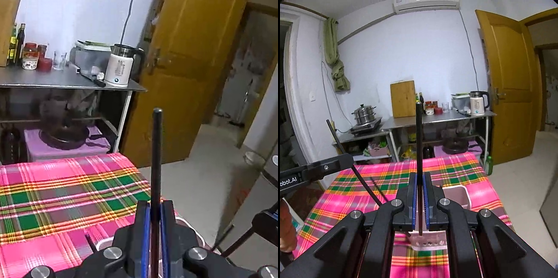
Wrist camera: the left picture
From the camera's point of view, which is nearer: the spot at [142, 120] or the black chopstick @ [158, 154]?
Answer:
The black chopstick @ [158, 154]
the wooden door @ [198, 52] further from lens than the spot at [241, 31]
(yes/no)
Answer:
No
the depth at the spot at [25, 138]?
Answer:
~1.37 m
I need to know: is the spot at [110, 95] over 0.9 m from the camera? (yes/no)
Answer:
Yes
